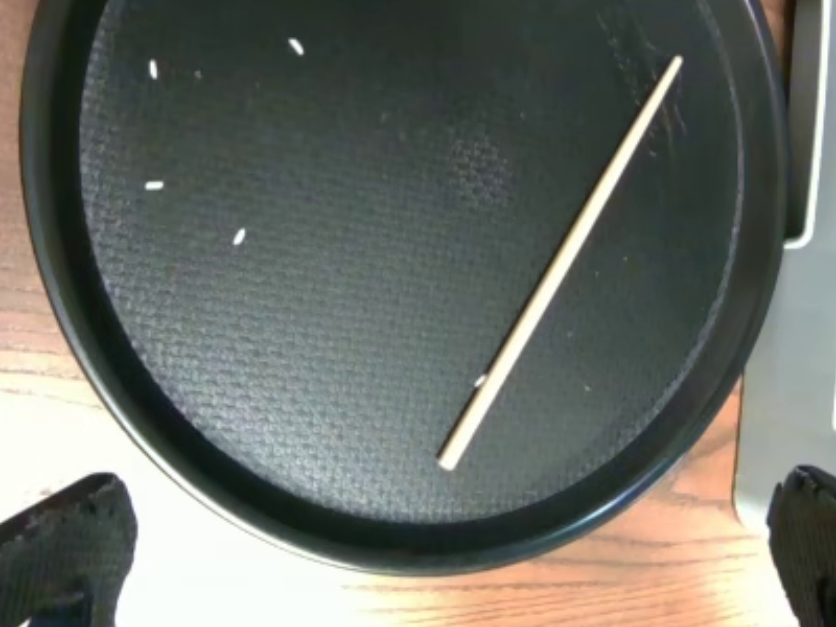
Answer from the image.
Query: how much further does the gripper need to advance to be level with the chopstick @ (567, 253)
Result: about 234 millimeters
Query: which way to nudge the arm for the chopstick @ (567, 253), left or right
Result: right
